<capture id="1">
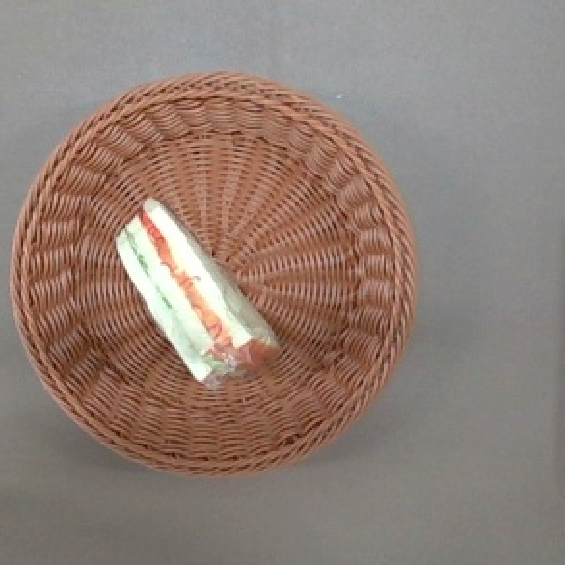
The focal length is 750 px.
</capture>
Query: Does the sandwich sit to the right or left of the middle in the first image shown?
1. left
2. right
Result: 1
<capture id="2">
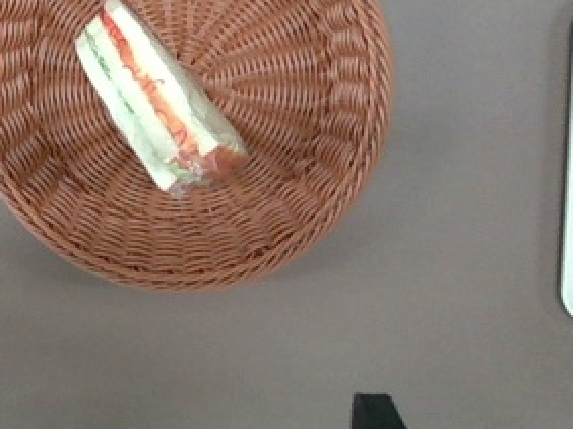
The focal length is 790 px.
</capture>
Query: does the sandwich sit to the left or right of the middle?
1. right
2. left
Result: 2
